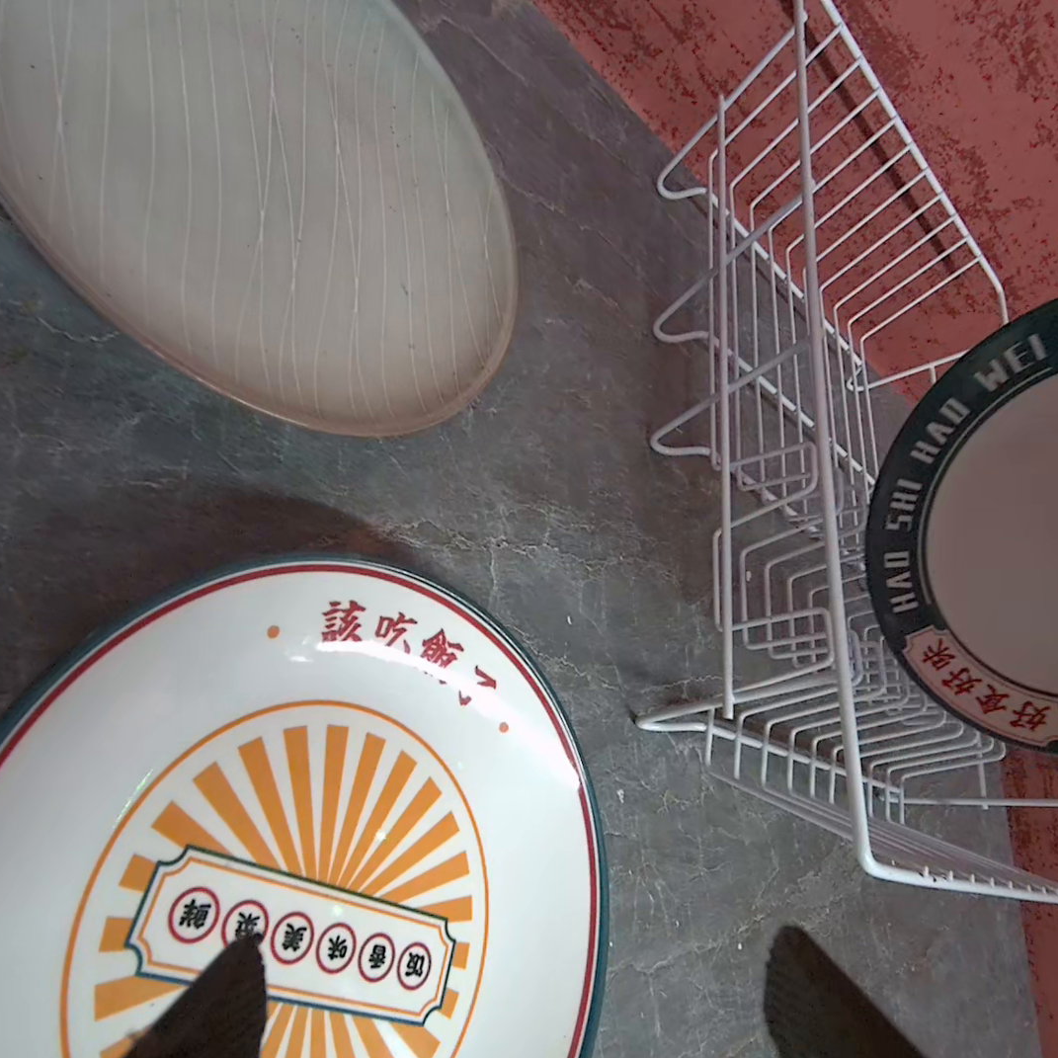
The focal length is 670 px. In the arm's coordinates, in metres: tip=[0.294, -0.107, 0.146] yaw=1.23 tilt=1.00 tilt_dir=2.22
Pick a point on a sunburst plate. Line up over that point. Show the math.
Sunburst plate: at (242, 874)
Where the gripper would land: (227, 896)
Offset right in the picture ≈ 0.003 m
Offset up in the picture ≈ 0.005 m
Picture right, in the arm's axes = (cos(yaw), sin(yaw)) = (cos(1.23), sin(1.23)) = (0.334, 0.942)
Picture up, in the arm's axes = (-sin(yaw), cos(yaw)) = (-0.942, 0.334)
Move = offset right × picture right + offset up × picture up = 0.003 × (0.334, 0.942) + 0.005 × (-0.942, 0.334) = (-0.004, 0.004) m
Target = tip + move = (0.294, -0.107) + (-0.004, 0.004) = (0.290, -0.103) m
Length of the move = √((-0.004)² + 0.004²) = 0.006 m
Lined up before moving (within 0.02 m)? 0.006 < 0.02, so yes
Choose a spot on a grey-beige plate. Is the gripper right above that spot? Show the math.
Grey-beige plate: at (235, 206)
Where the gripper would land: (227, 896)
Offset right in the picture ≈ -0.023 m
Offset up in the picture ≈ 0.209 m
Picture right, in the arm's axes = (cos(yaw), sin(yaw)) = (cos(1.23), sin(1.23)) = (0.334, 0.942)
Picture up, in the arm's axes = (-sin(yaw), cos(yaw)) = (-0.942, 0.334)
Move = offset right × picture right + offset up × picture up = -0.023 × (0.334, 0.942) + 0.209 × (-0.942, 0.334) = (-0.205, 0.048) m
Target = tip + move = (0.294, -0.107) + (-0.205, 0.048) = (0.089, -0.059) m
Length of the move = √((-0.205)² + 0.048²) = 0.211 m
Lined up (within 0.02 m)? 0.211 ≥ 0.02, so no
